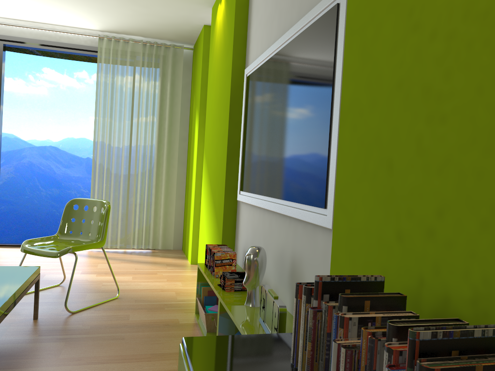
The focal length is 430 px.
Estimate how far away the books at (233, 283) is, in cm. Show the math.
Edge pixels: (218, 284), (243, 284)
Real size ~ 14.5 cm
Apparent size = 243 - 218 = 25 px
Distance = focal length * real size / apparent size = 430 * 14.5 / 25 = 249.4 cm
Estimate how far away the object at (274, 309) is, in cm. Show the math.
Edge pixels: (267, 285), (265, 333)
Real size ~ 19.8 cm
Apparent size = sqrt((267 - 265)**2 + (333 - 285)**2) = 48 px
Distance = focal length * real size / apparent size = 430 * 19.8 / 48 = 177.4 cm
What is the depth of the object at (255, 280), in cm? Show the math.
Edge pixels: (256, 246), (251, 307)
Real size ~ 30.6 cm
Apparent size = sqrt((256 - 251)**2 + (307 - 246)**2) = 61 px
Distance = focal length * real size / apparent size = 430 * 30.6 / 61 = 215.7 cm
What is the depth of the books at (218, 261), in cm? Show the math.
Edge pixels: (218, 244), (218, 278)
Real size ~ 22.3 cm
Apparent size = 278 - 244 = 34 px
Distance = focal length * real size / apparent size = 430 * 22.3 / 34 = 282.0 cm
